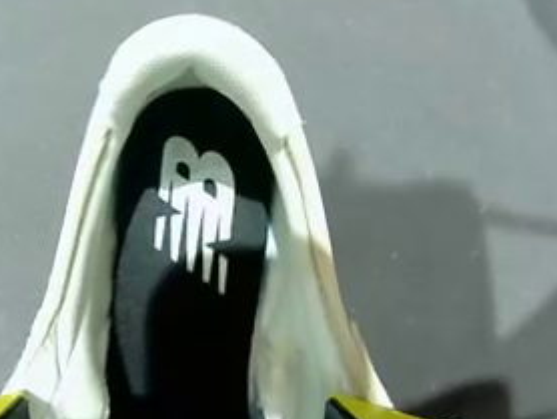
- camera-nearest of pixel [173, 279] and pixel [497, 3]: Pixel [173, 279].
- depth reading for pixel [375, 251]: 22 centimetres.
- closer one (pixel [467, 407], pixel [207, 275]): Pixel [207, 275].
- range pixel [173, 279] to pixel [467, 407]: 19 centimetres.
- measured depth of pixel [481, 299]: 23 centimetres.
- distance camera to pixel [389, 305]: 22 centimetres.
